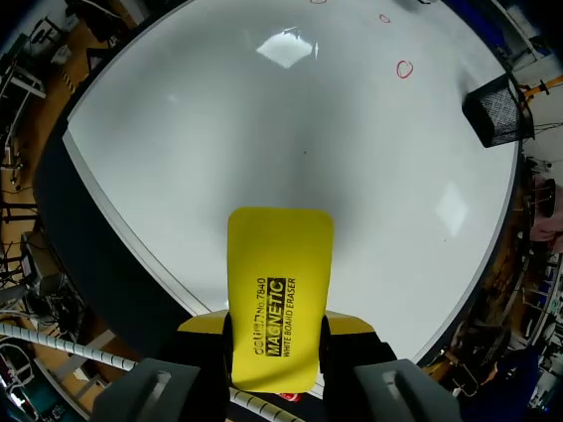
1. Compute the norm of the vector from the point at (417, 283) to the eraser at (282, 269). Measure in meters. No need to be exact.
About 0.18 m apart.
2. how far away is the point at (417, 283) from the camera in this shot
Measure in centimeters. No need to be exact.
The point at (417, 283) sits about 18 cm away.
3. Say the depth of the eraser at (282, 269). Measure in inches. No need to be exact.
3 in or so.
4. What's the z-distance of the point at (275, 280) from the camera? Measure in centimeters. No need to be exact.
8 cm.
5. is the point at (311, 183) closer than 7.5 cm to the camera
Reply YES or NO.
NO
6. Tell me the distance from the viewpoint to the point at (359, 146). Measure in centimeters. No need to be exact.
18 cm, roughly.
